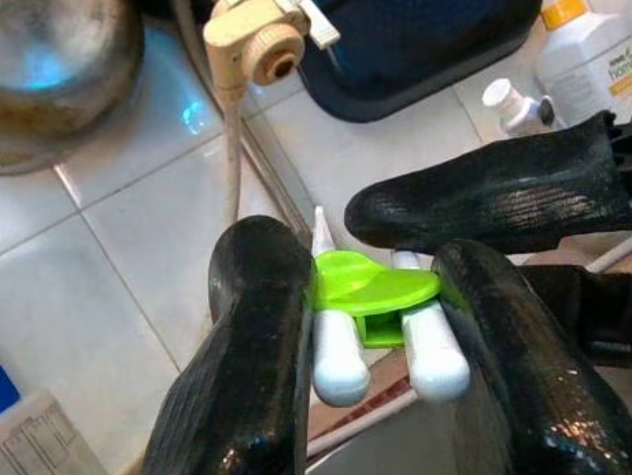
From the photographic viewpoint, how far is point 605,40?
510mm

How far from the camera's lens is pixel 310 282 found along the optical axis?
0.090 meters

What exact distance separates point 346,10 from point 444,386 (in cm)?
47.7

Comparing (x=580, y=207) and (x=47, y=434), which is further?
(x=47, y=434)

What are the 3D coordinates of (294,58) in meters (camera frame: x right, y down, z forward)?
(-0.013, -0.111, 0.340)

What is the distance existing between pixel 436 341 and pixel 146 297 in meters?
0.458

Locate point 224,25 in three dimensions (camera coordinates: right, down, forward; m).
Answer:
(-0.053, -0.124, 0.321)

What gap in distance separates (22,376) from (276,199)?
269mm

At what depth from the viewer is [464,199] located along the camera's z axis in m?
0.135

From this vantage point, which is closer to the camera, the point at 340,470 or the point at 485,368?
the point at 485,368

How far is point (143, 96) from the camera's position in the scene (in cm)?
50.8

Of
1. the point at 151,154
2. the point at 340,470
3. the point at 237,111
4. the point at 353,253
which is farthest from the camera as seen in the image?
the point at 151,154

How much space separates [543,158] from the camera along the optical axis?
0.430 ft

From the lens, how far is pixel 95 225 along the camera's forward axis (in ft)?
1.636

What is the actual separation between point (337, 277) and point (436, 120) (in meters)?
0.482

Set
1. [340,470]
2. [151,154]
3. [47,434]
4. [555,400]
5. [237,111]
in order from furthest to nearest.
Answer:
1. [151,154]
2. [340,470]
3. [237,111]
4. [47,434]
5. [555,400]

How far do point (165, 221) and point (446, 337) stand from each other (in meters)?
0.454

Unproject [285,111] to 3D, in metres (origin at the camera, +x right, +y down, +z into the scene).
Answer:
(-0.029, -0.122, 0.533)

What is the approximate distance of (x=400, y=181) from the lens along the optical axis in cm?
14.5

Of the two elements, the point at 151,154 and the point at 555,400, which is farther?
the point at 151,154

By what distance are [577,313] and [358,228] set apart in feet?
0.227

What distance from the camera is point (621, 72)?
0.514 meters

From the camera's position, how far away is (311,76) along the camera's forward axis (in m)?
0.514
